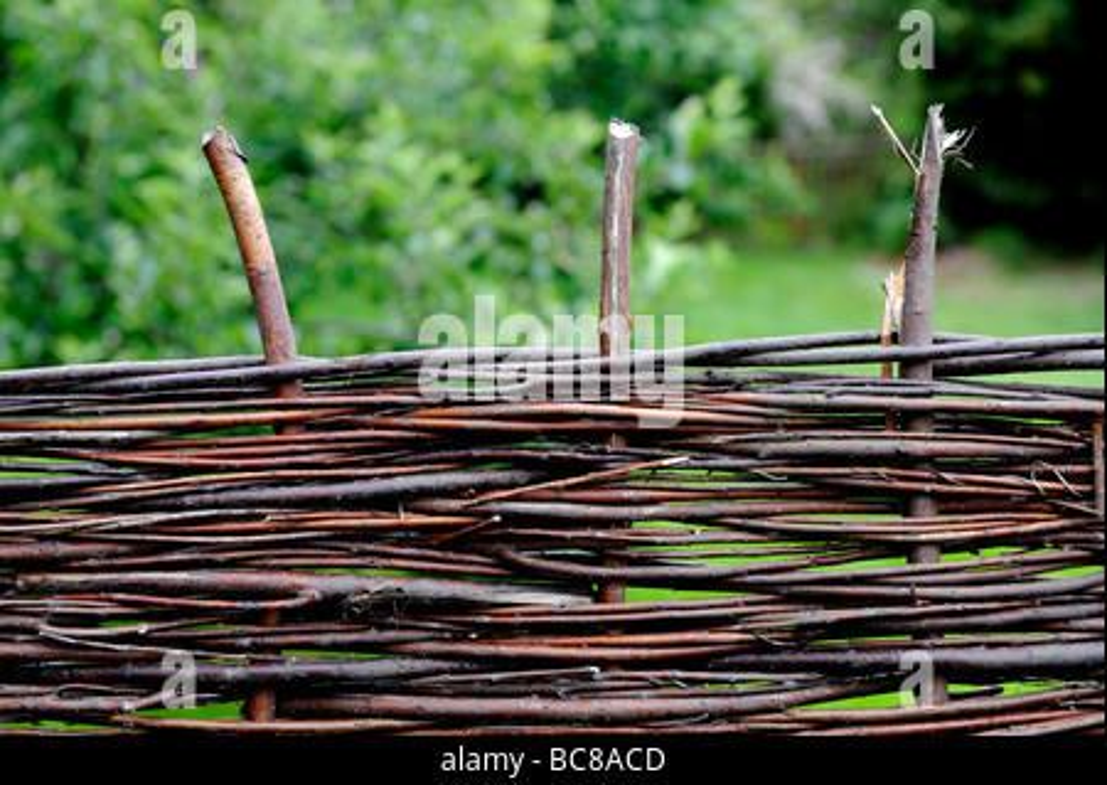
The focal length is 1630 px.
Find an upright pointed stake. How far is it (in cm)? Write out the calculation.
Position in the image: (921, 313)
Opposite edges: (931, 107), (931, 692)
Size in the image = 692 − 107 = 585 px
Physical size ≈ 47.0 cm
Depth = focal length × physical size ÷ size in the image = 1630 × 47.0 ÷ 585 = 131.0 cm
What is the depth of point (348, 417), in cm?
134.4
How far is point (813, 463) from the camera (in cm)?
133.0
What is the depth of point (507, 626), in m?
1.344
